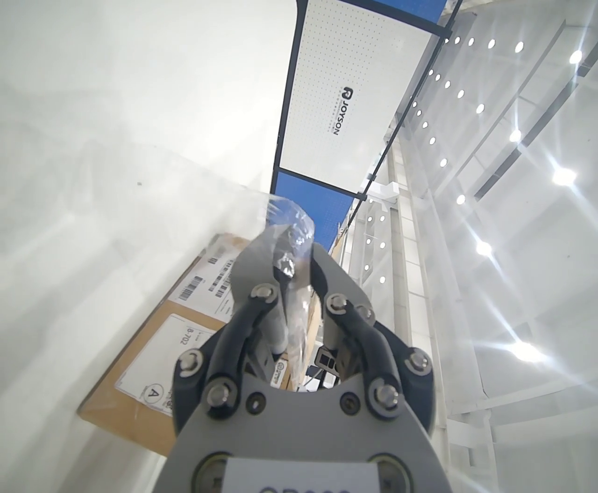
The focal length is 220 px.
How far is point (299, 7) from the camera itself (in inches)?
61.57

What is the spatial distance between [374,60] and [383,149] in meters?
0.822

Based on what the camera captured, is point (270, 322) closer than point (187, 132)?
Yes

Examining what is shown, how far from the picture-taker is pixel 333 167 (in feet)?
7.703

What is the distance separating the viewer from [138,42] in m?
0.113

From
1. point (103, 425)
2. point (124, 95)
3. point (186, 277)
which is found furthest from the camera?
point (186, 277)

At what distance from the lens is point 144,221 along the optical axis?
0.555ft

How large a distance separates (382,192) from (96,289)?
28.027 feet

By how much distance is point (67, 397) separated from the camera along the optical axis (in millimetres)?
144

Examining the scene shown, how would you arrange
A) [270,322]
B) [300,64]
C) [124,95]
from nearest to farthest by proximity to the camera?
[270,322] → [124,95] → [300,64]

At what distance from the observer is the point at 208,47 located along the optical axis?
6.58 inches

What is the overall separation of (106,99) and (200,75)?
0.087 m

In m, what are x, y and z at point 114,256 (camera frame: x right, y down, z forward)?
(-0.135, 0.007, 0.152)

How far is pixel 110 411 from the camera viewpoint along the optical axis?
0.507 feet

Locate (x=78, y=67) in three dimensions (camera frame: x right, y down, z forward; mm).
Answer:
(-103, -82, 91)

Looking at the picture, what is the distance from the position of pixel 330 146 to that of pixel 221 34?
87.38 inches

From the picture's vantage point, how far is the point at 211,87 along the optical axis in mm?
190

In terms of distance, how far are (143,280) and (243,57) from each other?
0.239 m

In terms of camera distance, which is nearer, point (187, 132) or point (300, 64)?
point (187, 132)

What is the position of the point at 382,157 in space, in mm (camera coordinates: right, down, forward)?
(765, -879, 2188)

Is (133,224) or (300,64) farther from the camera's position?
(300,64)

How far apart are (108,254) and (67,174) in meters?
0.061

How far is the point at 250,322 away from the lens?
0.277 feet
